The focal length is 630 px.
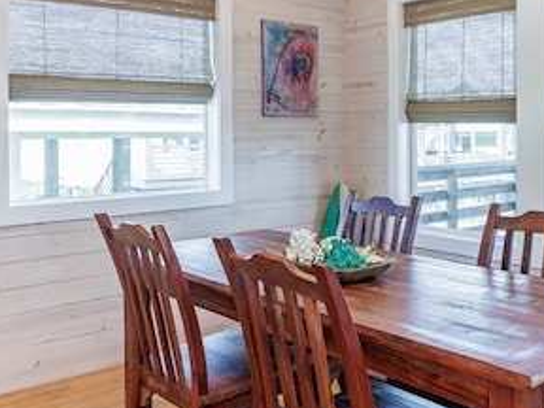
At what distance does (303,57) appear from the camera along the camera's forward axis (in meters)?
4.18

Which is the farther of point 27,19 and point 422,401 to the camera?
point 27,19

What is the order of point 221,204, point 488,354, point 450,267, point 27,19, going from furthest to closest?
point 221,204 > point 27,19 > point 450,267 > point 488,354

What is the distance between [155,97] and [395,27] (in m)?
1.60

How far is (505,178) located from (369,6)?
1521 mm

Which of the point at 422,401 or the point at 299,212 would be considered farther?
the point at 299,212

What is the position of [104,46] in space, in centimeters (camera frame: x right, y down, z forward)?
(-90, -86, 347)

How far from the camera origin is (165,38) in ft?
12.0

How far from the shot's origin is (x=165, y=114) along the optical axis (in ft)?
12.5

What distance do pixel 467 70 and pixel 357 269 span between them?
2035 millimetres

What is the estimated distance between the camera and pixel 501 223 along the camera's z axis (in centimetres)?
250

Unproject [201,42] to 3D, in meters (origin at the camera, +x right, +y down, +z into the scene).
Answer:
(-0.42, -0.98, 3.81)

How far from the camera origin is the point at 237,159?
400 centimetres

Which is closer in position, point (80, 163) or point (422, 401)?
point (422, 401)

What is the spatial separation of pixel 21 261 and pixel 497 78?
8.93ft

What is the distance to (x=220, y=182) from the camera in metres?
3.93

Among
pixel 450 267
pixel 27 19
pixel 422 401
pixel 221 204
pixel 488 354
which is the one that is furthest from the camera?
pixel 221 204

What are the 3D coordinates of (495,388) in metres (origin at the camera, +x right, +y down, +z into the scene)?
(0.51, 0.41, 1.43)

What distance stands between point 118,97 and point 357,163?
1.69 meters

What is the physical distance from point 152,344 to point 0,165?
58.7 inches

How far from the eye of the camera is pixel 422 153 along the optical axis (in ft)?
13.3

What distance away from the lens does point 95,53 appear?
11.3ft

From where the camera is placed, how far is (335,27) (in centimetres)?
435
